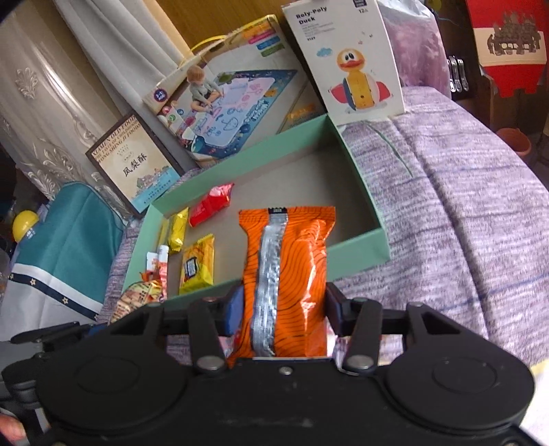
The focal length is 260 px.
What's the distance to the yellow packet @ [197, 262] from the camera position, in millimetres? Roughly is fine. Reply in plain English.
Depth: 340 mm.
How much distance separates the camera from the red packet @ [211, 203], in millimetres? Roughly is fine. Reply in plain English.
Looks like 401 mm.
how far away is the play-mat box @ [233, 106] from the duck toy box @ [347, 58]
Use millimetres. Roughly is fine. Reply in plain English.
Best guess: 238 mm.
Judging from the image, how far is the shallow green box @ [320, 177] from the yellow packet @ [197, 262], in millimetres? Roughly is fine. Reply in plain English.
Close to 213 mm.
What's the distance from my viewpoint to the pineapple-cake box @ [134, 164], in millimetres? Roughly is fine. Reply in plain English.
It's 522 mm away.
